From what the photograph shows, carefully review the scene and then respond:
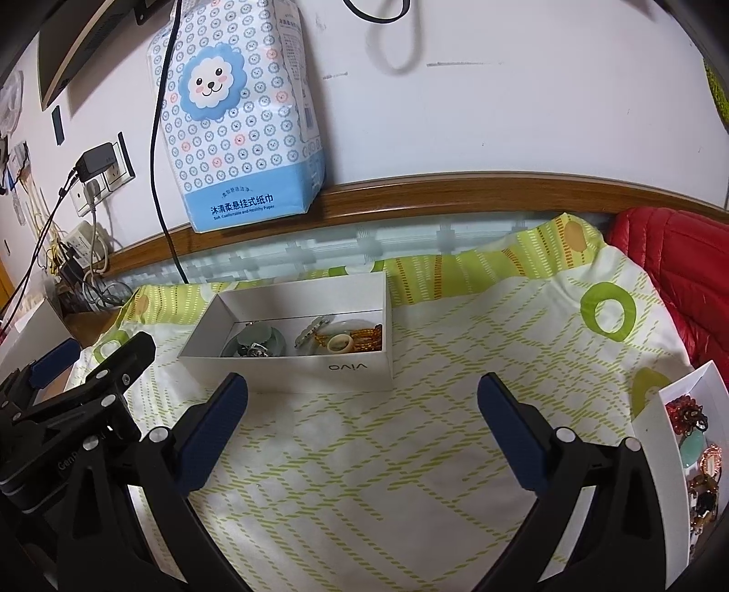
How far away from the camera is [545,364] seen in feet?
0.604

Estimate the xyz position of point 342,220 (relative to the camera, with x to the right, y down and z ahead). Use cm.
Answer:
(-2.1, -8.5, 29.4)

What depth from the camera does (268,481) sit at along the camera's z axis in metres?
0.156

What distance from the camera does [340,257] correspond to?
34.4 centimetres

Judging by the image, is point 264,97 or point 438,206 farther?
point 438,206

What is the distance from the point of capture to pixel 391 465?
0.157 metres

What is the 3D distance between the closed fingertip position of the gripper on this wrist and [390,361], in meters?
0.067

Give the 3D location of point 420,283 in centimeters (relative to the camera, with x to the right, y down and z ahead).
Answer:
(6.1, -1.6, 28.6)

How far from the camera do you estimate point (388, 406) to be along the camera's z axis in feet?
0.628

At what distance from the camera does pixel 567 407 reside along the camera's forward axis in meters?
0.150

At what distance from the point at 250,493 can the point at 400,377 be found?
14.4 cm

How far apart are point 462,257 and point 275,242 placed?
228 mm

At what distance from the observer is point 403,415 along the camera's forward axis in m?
0.184

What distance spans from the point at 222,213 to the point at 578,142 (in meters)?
0.423

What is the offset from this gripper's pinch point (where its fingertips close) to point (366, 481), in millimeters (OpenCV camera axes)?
(2, 79, 22)

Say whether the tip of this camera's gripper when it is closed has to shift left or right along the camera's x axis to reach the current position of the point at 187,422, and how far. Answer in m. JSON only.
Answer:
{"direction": "left", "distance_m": 0.054}

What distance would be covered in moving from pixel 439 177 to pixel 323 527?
317 mm

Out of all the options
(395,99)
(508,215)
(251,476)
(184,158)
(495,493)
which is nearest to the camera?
(495,493)

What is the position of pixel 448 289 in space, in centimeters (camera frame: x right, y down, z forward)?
(8.8, -0.9, 27.3)

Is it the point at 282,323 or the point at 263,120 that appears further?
the point at 282,323

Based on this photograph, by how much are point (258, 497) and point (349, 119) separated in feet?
1.164

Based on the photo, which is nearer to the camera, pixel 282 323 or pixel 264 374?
pixel 264 374

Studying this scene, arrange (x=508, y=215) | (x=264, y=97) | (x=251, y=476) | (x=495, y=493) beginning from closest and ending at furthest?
(x=495, y=493), (x=251, y=476), (x=264, y=97), (x=508, y=215)

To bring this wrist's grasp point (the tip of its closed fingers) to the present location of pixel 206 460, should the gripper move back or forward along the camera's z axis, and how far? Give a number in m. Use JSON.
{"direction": "back", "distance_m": 0.064}

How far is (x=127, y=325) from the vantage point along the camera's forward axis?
1.020 ft

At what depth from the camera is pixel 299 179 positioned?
9.16 inches

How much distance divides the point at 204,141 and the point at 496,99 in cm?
30.5
